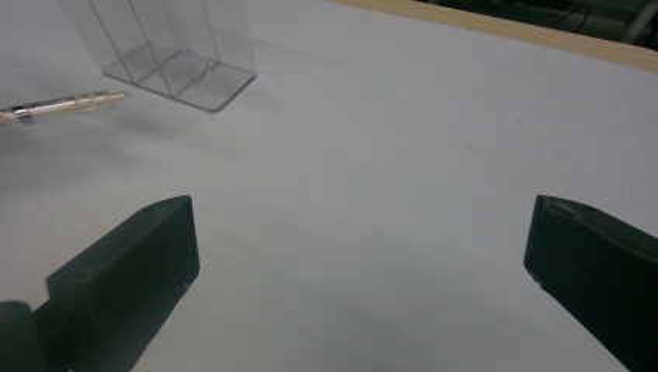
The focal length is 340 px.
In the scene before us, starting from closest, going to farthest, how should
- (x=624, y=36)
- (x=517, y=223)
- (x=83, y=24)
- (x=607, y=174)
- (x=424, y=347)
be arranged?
(x=424, y=347)
(x=517, y=223)
(x=607, y=174)
(x=83, y=24)
(x=624, y=36)

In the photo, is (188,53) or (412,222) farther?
(188,53)

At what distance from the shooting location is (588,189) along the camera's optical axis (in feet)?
0.685

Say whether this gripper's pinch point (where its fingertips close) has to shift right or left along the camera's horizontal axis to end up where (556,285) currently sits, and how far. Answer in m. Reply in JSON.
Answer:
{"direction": "right", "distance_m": 0.045}

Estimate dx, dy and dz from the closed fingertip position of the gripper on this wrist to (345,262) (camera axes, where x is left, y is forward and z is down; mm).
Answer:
(0, 67, 34)

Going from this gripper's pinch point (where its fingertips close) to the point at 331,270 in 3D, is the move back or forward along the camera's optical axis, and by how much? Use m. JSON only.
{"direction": "forward", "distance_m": 0.064}

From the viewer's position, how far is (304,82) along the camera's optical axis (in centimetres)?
27.9

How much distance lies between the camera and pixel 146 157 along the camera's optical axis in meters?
0.229

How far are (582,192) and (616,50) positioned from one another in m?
0.249

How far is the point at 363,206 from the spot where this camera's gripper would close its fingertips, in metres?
0.090

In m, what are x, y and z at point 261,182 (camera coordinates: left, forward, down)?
(0.042, 0.214, -0.002)

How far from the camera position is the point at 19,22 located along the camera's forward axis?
353 mm

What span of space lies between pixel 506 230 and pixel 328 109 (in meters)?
0.148

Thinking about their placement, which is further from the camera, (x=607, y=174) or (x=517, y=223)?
(x=607, y=174)

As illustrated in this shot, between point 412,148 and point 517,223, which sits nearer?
point 517,223

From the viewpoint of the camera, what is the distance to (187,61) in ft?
0.746

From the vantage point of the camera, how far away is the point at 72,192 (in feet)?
0.689

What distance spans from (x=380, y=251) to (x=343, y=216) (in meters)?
0.030

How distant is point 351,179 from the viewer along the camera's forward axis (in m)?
0.215

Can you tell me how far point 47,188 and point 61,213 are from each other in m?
0.026

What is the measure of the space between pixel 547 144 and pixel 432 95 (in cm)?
8.9

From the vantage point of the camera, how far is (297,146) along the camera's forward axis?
9.19 inches

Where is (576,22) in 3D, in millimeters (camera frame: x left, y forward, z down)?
(-1081, 1458, -711)

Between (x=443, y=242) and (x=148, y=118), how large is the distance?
0.227m

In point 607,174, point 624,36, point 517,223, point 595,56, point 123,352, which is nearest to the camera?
point 123,352

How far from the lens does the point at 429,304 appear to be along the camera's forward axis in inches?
6.49

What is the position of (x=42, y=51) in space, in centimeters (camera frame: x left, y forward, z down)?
(27.1, 31.8, -12.7)
